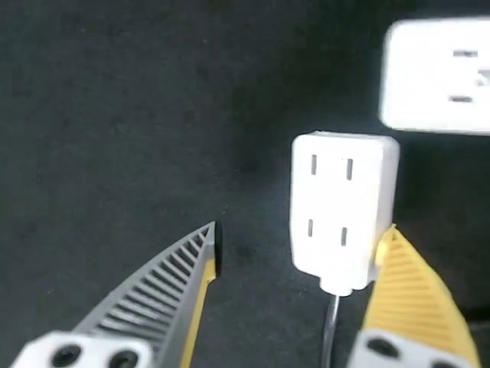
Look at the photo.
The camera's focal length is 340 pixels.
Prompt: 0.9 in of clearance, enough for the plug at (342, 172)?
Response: No

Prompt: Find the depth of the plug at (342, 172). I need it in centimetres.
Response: 10.4 cm

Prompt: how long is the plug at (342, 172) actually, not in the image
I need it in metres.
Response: 0.054 m

